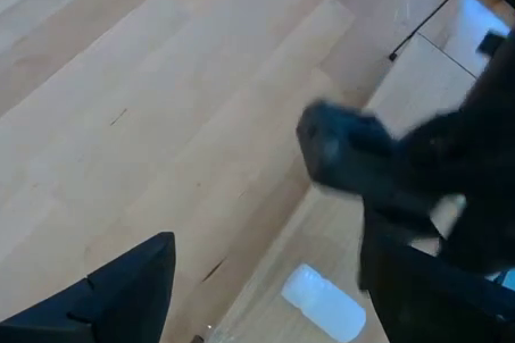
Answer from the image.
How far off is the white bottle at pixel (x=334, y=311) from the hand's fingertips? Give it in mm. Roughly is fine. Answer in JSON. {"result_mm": 201}
